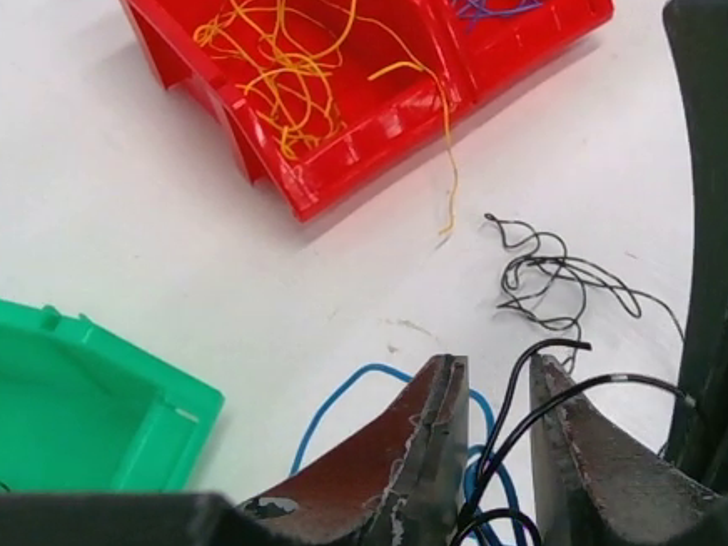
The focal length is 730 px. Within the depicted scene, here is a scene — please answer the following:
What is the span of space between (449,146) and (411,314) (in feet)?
0.370

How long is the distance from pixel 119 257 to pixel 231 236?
58 mm

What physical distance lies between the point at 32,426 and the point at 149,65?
0.707ft

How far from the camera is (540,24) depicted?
0.418 meters

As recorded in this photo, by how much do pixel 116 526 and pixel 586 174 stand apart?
0.413 metres

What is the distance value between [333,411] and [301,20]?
0.261 m

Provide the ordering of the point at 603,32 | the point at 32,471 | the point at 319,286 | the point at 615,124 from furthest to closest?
the point at 603,32
the point at 615,124
the point at 319,286
the point at 32,471

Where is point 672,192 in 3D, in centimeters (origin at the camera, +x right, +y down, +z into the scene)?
(18.2, -4.8, 40.5)

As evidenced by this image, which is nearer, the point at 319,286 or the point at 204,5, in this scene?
the point at 319,286

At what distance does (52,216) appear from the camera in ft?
1.415

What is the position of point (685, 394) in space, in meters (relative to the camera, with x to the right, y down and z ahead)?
(0.062, 0.024, 0.131)

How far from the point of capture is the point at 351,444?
3.81 inches

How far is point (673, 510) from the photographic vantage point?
0.221 ft

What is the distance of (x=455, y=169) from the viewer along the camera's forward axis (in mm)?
424

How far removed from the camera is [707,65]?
0.370 feet

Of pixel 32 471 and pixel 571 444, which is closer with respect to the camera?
pixel 571 444

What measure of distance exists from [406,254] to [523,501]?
145mm

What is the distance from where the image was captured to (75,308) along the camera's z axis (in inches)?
15.83

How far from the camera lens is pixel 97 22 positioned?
502mm

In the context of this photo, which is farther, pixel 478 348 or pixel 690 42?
pixel 478 348

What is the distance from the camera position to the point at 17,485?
0.354m

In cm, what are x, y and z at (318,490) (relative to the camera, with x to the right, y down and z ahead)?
(-0.5, 2.4, 8.1)

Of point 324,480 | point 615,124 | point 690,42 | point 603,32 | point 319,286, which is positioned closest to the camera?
point 324,480
